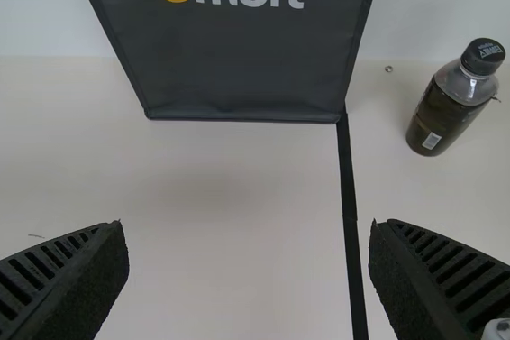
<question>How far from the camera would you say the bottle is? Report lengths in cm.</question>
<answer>approximately 40.0 cm</answer>
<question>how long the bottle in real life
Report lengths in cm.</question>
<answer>approximately 16.4 cm</answer>
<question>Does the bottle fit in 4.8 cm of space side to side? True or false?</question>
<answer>false</answer>
